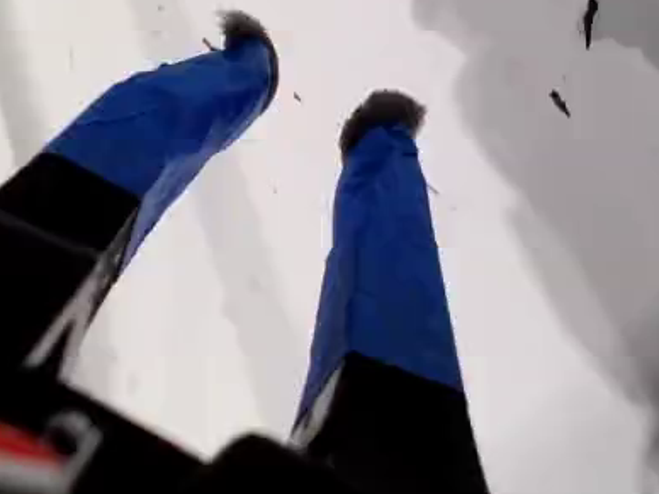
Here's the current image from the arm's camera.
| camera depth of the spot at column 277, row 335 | 29 cm |
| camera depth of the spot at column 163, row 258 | 34 cm |
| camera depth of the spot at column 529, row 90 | 19 cm |
